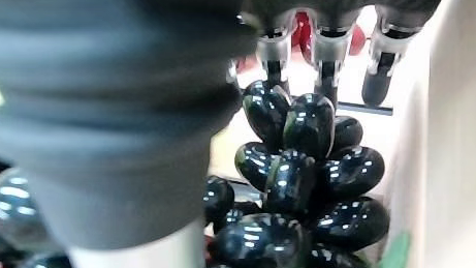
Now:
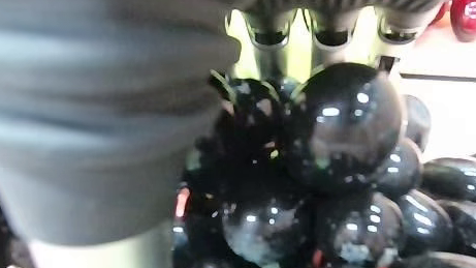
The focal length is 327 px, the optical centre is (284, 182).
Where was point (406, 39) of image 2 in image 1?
on the gripper
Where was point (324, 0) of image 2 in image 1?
on the gripper
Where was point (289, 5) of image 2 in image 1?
on the gripper
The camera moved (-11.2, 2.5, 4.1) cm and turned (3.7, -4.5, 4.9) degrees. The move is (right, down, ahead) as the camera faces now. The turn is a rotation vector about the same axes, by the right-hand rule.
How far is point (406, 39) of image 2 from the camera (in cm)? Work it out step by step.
In image 1: it moves with the camera, so can't triangulate
Depth ≈ 9.8 cm
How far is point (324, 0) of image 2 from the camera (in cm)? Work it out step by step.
In image 1: it moves with the camera, so can't triangulate
Depth ≈ 6.3 cm
